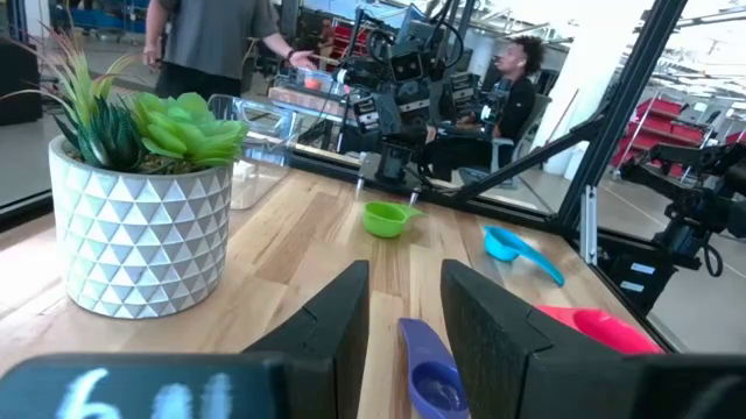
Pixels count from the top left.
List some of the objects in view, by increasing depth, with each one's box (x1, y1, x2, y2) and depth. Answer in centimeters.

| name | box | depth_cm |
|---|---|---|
| green succulent plant | [55, 97, 146, 172] | 25.6 |
| green succulent plant | [133, 93, 248, 166] | 27.1 |
| white geometric plant pot | [49, 136, 232, 319] | 27.3 |
| purple measuring spoon | [400, 318, 469, 419] | 30.1 |
| red scoop | [537, 306, 663, 355] | 38.2 |
| green measuring cup | [363, 201, 424, 237] | 53.3 |
| clear plastic container | [209, 95, 302, 210] | 66.5 |
| red storage bin | [671, 125, 703, 143] | 365.8 |
| red storage bin | [636, 99, 681, 116] | 374.8 |
| red storage bin | [643, 115, 671, 133] | 376.0 |

